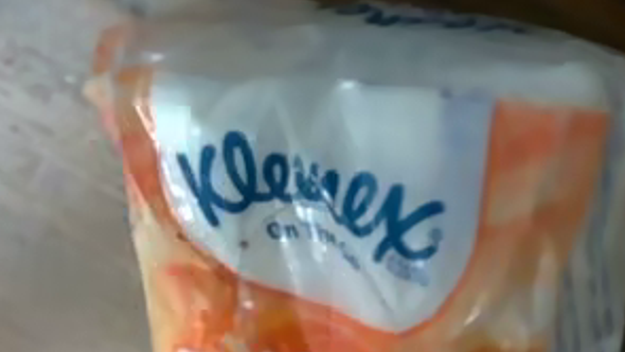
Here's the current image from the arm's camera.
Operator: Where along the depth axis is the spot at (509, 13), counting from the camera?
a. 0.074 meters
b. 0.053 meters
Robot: a.
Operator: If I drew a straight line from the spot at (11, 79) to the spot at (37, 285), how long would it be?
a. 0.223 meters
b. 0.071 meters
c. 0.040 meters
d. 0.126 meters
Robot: c.
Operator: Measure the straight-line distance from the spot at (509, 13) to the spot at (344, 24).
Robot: 0.019 meters
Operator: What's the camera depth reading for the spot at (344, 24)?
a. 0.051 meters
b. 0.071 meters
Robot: b.
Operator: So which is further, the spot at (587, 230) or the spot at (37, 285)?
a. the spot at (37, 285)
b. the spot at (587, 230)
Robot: a.
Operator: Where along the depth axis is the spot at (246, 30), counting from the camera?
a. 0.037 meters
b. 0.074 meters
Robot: b.
